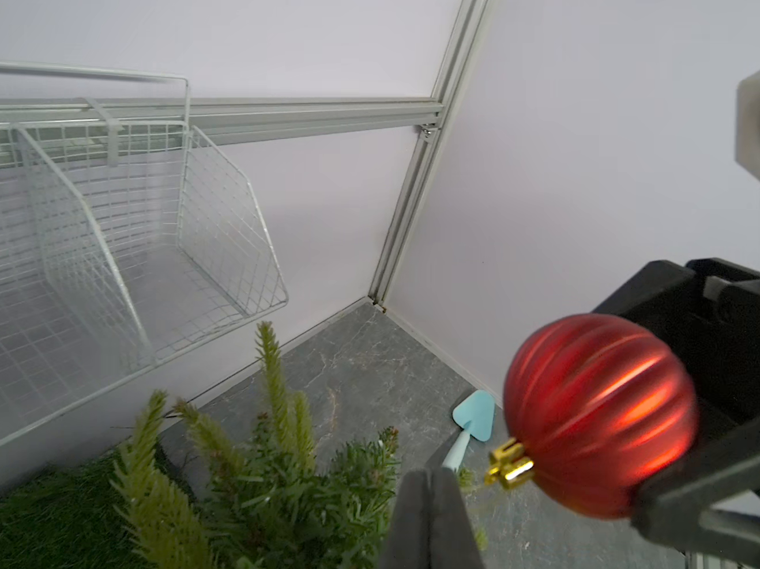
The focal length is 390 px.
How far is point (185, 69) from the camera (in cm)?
32.4
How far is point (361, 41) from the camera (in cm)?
46.7
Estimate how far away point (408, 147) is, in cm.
69.1
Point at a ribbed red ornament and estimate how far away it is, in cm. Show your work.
Pixel: (601, 411)
Edges: (534, 475), (657, 338)
Span in the image = sqrt((657 - 534)^2 + (475 - 338)^2) = 184 px
Actual span ≈ 5.0 cm
Depth = focal length * actual span / span in the image = 390 * 5.0 / 184 = 10.6 cm
